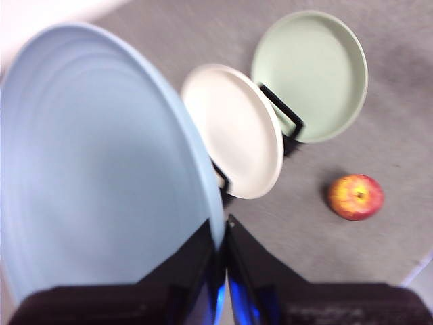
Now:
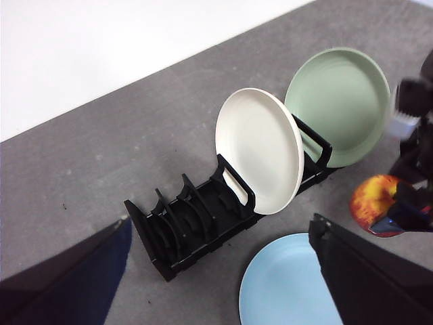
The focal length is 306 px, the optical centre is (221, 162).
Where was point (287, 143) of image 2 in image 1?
[264, 130]
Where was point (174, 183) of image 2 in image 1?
hidden
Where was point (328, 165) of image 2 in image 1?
[301, 140]
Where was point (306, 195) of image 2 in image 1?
hidden
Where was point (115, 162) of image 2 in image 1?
hidden
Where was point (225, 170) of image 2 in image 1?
hidden
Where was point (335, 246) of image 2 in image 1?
on the gripper
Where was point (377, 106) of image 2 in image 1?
[351, 79]
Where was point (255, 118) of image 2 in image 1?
[226, 97]
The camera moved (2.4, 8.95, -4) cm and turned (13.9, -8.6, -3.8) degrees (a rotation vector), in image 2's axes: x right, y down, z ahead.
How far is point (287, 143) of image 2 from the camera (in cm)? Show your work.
In image 1: (264, 130)
Lens distortion: small
Without the rotation = (264, 130) rotated by (-13.9, 8.6, 3.8) degrees = (312, 210)
Parallax in y = 210 - 143 = 67 px
Pixels from centre = 210 - 162 = 48 px
Depth = (focal length * move down - pixels from centre * move ahead) / parallax = (306 * 8.95 - 48 * (-4)) / 67 = (2738.7 - (-192)) / 67 = 2930.7 / 67 = 43.7 cm
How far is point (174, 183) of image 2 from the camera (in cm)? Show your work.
In image 1: hidden, so can't triangulate
Depth ~ 59.4 cm
